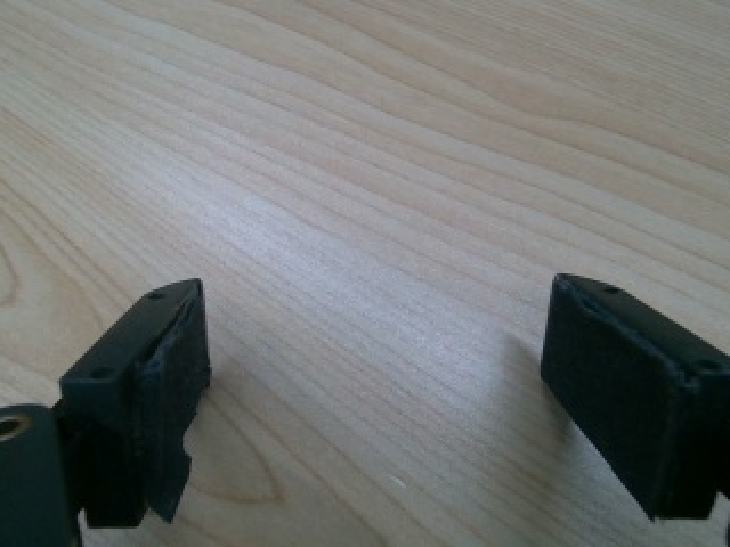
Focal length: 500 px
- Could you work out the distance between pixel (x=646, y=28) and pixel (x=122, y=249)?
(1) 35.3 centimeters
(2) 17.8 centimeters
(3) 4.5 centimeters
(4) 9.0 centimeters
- (2)
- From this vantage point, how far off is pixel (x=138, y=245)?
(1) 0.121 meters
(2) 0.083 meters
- (1)
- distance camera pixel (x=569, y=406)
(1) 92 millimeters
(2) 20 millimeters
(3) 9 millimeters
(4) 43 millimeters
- (1)
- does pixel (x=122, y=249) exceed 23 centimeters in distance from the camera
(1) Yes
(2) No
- (2)
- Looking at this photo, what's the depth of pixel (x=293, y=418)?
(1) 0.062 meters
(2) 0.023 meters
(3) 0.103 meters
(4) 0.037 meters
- (3)
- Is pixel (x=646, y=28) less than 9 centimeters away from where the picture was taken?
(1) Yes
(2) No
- (2)
